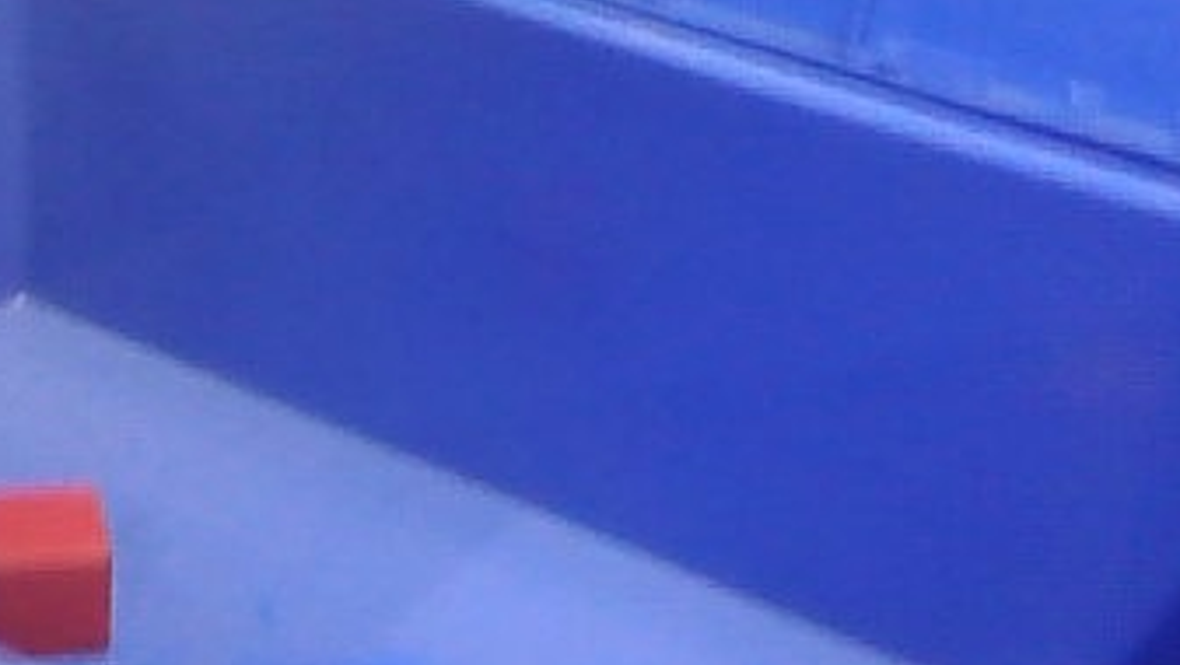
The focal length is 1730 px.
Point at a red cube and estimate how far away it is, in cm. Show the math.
Position in the image: (36, 537)
Edges: (36, 489), (44, 653)
Size in the image = √((44 - 36)² + (653 - 489)²) = 164 px
Actual size ≈ 4.6 cm
Distance from the camera = focal length × actual size / size in the image = 1730 × 4.6 / 164 = 48.5 cm
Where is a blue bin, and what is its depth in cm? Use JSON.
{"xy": [512, 369], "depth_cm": 56.6}
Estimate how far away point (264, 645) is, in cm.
50.3
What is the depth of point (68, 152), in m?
0.62
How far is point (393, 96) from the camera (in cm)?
54.7
